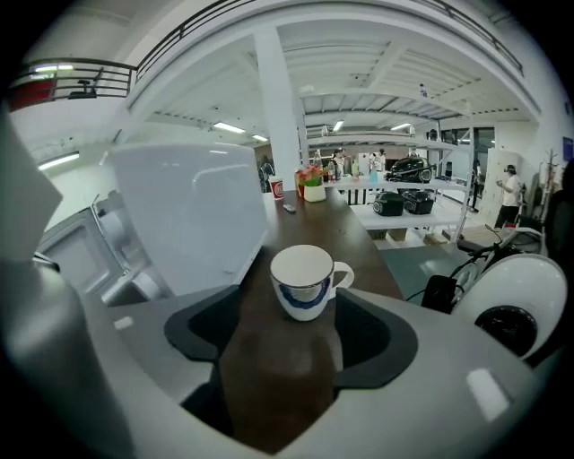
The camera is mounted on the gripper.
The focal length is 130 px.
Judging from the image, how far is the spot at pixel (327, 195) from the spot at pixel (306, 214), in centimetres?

Around 28.0 cm, point to point.

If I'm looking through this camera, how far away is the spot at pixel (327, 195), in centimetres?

Looks like 72.5 cm.

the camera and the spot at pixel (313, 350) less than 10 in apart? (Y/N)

Y.

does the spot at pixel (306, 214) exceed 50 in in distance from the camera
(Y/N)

N.

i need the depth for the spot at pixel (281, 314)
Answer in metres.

0.177 m from the camera.

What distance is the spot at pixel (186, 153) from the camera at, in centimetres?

Looks like 12.7 cm.

